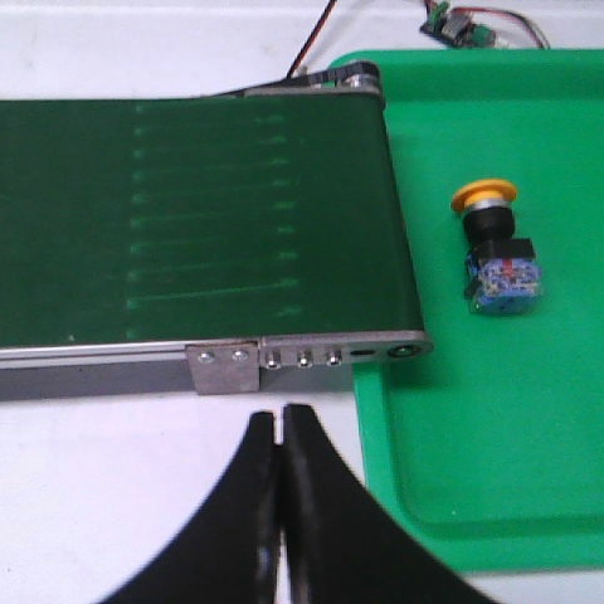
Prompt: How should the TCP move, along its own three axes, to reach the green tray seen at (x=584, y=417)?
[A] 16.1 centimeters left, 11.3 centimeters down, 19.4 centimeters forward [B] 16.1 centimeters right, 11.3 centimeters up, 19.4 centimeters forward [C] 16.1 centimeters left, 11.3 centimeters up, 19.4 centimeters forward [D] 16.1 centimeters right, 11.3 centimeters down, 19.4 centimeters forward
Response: [D]

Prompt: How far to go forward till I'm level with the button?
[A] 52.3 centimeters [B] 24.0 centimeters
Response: [B]

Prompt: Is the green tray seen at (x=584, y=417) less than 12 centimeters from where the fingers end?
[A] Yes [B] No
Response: [B]

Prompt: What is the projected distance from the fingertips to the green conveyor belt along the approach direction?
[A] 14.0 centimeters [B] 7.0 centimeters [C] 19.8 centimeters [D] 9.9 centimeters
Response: [C]

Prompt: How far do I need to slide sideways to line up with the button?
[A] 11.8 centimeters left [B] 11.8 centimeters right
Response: [B]

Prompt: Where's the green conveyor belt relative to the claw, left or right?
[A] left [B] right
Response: [A]

